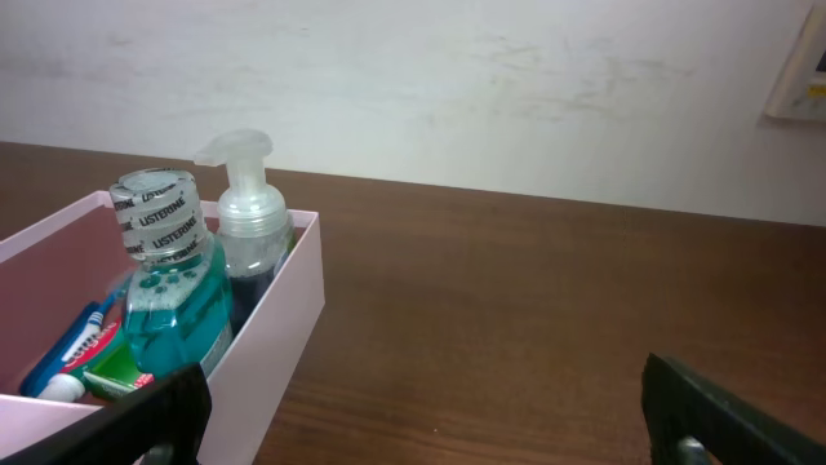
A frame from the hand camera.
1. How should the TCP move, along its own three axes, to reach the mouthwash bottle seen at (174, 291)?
left: 9.8 centimetres / down: 2.3 centimetres / forward: 7.4 centimetres
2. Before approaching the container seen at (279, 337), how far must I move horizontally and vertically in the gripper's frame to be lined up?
left: 8.5 centimetres / down: 10.5 centimetres
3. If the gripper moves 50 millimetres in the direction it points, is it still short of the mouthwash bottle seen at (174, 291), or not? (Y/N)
Y
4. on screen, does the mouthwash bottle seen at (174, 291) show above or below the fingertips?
above
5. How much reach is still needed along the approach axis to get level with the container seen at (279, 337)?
roughly 14.6 centimetres
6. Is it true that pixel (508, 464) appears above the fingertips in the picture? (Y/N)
N
